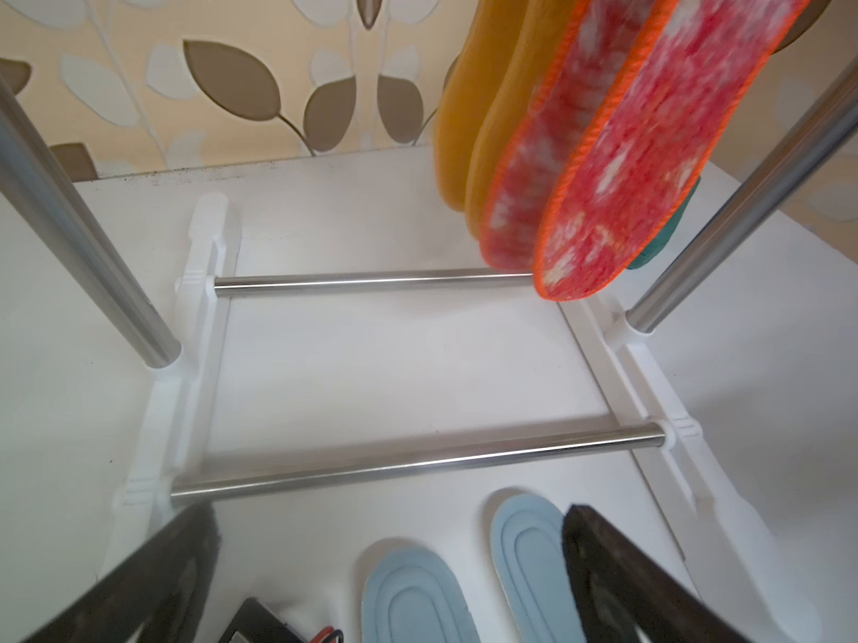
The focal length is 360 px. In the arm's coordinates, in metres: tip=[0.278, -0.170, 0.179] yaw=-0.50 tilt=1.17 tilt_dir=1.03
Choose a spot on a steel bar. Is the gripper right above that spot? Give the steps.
Steel bar: pixel (508, 451)
Spot straight below the gripper: (363, 590)
Gap right in the image ≈ 0.099 m
Gap up in the image ≈ 0.076 m
Image right, in the arm's axes = (cos(yaw), sin(yaw)) = (cos(-0.50), sin(-0.50)) = (0.878, -0.479)
Image up, in the arm's axes = (-sin(yaw), cos(yaw)) = (0.479, 0.878)
Move = gap right * image right + gap up * image up = 0.099 * (0.878, -0.479) + 0.076 * (0.479, 0.878) = (0.123, 0.019) m
New position = tip + move = (0.278, -0.170) + (0.123, 0.019) = (0.401, -0.151) m
Distance to move = sqrt(0.123^2 + 0.019^2) = 0.124 m
Lined up (within 0.02 m)? 0.124 >= 0.02, so no
